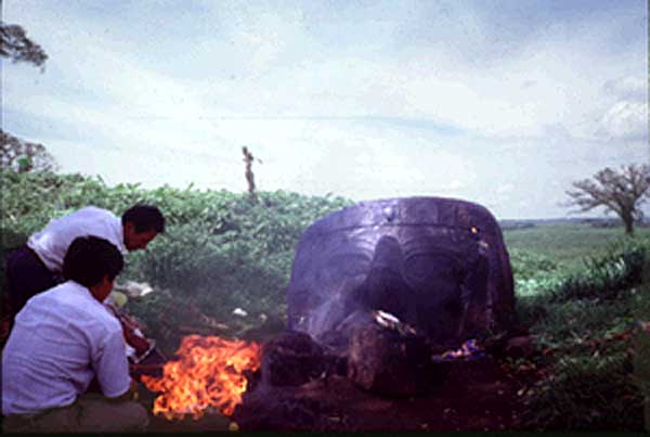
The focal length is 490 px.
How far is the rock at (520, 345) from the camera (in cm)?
423.0
